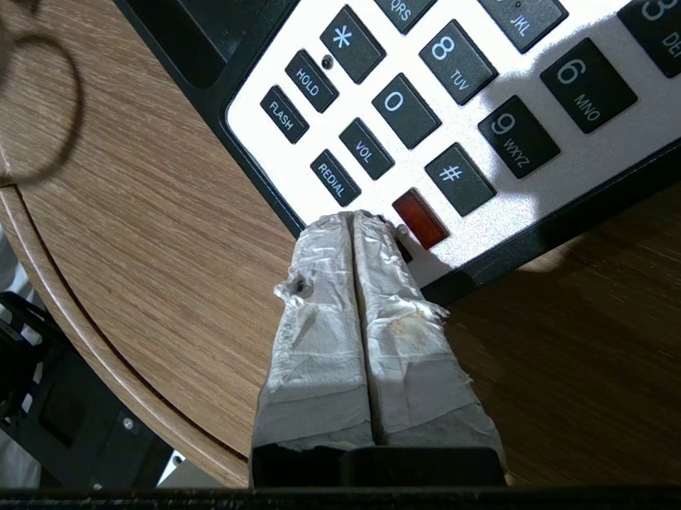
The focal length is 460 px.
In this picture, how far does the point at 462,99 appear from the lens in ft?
0.326

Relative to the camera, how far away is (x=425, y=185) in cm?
11.1

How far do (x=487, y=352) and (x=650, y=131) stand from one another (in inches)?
3.43

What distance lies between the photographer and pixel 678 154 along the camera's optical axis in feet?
0.288

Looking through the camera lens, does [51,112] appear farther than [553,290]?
Yes

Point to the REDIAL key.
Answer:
(335, 179)

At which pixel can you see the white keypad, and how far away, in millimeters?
[455,120], 102 millimeters

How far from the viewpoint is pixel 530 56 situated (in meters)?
0.091

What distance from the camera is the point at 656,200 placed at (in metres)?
0.122

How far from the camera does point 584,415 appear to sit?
14.7cm

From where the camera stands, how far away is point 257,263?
0.606 ft

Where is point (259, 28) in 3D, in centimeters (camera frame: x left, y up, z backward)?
(2.1, 5.7, -11.3)

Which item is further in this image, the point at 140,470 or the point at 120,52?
the point at 140,470

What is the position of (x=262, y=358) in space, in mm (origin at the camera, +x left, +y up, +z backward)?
(35, -46, -197)

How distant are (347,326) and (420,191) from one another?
0.133ft

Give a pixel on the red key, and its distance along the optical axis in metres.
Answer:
[419,217], 0.116 metres

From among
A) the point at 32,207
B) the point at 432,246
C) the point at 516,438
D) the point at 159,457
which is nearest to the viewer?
the point at 432,246

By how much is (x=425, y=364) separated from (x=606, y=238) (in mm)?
76

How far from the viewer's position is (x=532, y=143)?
9.7 cm

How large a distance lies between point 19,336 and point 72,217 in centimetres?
36.6
